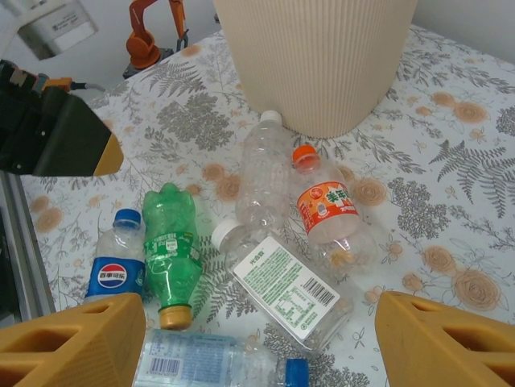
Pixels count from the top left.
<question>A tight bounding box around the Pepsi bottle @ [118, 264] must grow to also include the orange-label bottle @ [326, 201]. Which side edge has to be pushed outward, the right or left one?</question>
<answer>Right</answer>
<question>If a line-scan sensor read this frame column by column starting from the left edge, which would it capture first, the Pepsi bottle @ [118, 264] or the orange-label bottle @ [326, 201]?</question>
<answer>The Pepsi bottle</answer>
